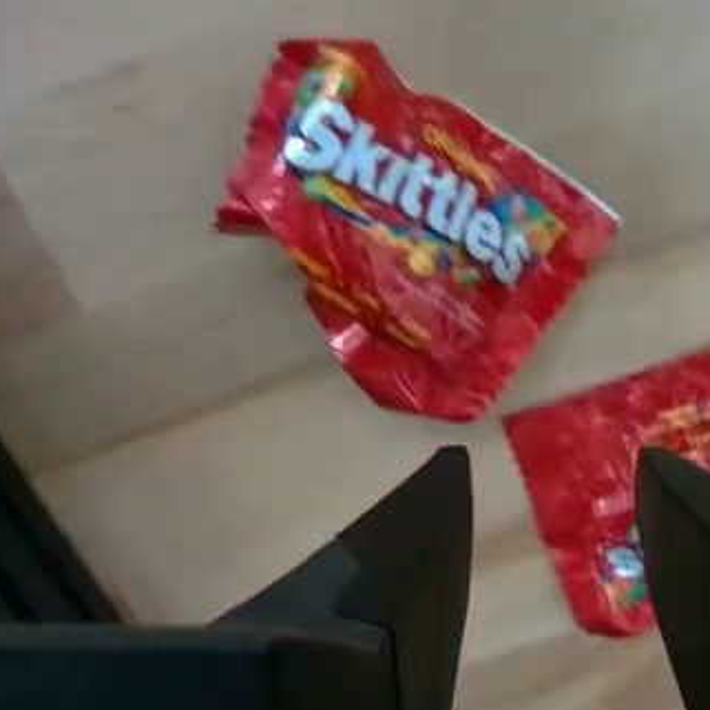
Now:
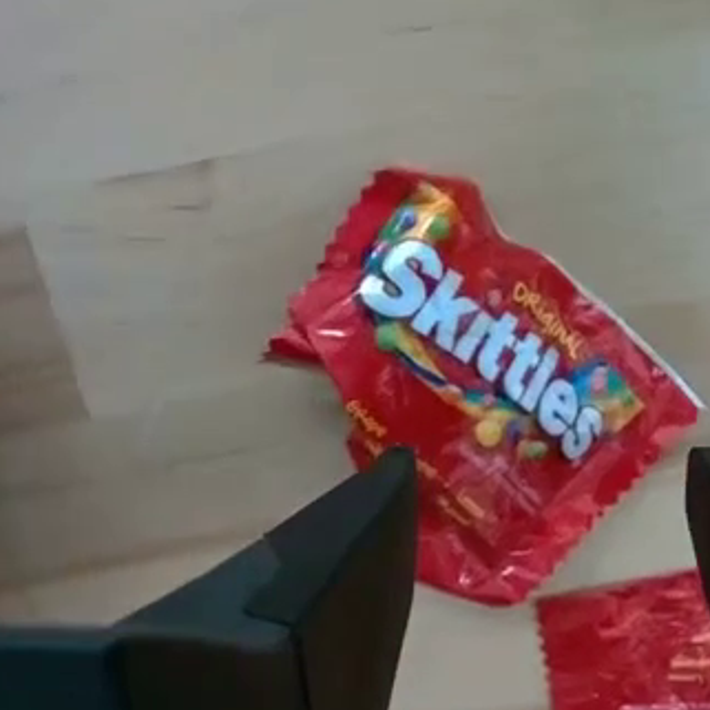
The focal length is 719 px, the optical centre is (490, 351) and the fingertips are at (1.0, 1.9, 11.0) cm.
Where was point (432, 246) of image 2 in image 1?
[342, 103]
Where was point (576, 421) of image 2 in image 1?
[503, 247]
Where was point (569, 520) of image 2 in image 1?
[514, 339]
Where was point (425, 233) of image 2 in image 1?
[334, 93]
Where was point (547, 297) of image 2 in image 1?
[458, 138]
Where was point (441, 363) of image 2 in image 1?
[366, 206]
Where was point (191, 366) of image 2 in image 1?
[157, 250]
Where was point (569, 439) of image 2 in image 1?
[499, 264]
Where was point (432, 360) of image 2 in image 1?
[357, 204]
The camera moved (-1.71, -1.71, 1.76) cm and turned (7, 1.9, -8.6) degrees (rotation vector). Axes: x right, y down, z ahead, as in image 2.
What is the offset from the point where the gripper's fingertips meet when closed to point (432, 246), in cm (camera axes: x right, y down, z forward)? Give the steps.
Same point in image 1: (342, 103)
Lens distortion: small
Without the rotation = (342, 103) rotated by (-7, -1.9, 8.6) degrees = (354, 176)
Disparity in x = 354 - 432 = -78 px
Pixels from centre = 354 - 490 = -136 px
Depth = (focal length · move right - pixels from centre · move ahead) / disparity = (719 · (-1.71) - (-136) · 1.76) / (-78) = (-1229.49 - (-239.36)) / (-78) = -990.13 / (-78) = 12.7 cm
Right of the camera = (x - centre x) · depth / focal length = (432 - 490) · 12.7 / 719 = -1.0 cm
Down from the camera = (y - centre y) · depth / focal length = (246 - 351) · 12.7 / 719 = -1.9 cm
From the fingertips = (right, down, depth) - fingertips = (-1.0, -1.9, 12.7) - (1.0, 1.9, 11.0) = (-2.0, -3.8, 1.7) cm
Between the fingers? no
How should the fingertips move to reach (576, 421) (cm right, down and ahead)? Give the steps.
Same point in image 1: (503, 247)
Lens distortion: small
Without the rotation = (503, 247) rotated by (-7, -1.9, 8.6) degrees = (488, 337)
Disparity in x = 488 - 576 = -88 px
Pixels from centre = 488 - 490 = -2 px
Depth = (focal length · move right - pixels from centre · move ahead) / disparity = (719 · (-1.71) - (-2) · 1.76) / (-88) = (-1229.49 - (-3.52)) / (-88) = -1225.97 / (-88) = 13.9 cm
Right of the camera = (x - centre x) · depth / focal length = (576 - 490) · 13.9 / 719 = 1.7 cm
Down from the camera = (y - centre y) · depth / focal length = (421 - 351) · 13.9 / 719 = 1.4 cm
From the fingertips = (right, down, depth) - fingertips = (1.7, 1.4, 13.9) - (1.0, 1.9, 11.0) = (0.7, -0.5, 2.9) cm
Between the fingers? no
